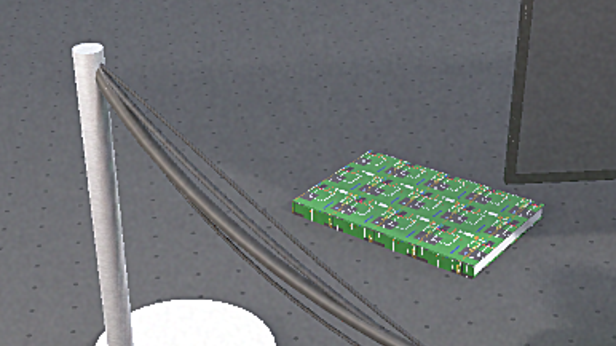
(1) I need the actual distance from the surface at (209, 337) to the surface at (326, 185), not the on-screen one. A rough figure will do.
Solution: 31 cm.
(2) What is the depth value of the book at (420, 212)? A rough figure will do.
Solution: 125 cm.
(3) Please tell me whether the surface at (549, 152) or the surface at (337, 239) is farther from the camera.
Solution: The surface at (337, 239).
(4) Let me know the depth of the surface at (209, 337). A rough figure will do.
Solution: 106 cm.
